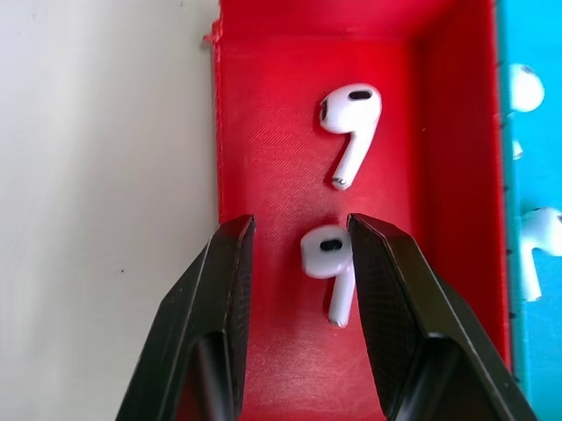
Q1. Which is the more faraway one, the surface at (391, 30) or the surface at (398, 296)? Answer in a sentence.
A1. The more distant is the surface at (391, 30).

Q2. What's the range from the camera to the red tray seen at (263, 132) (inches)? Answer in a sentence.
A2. It's roughly 4.7 inches from the lens.

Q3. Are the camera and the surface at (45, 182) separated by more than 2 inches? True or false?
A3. True.

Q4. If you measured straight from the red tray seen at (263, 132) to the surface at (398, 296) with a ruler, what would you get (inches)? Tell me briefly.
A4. Around 2.9 inches, point to point.

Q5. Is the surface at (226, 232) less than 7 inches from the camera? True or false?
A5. True.

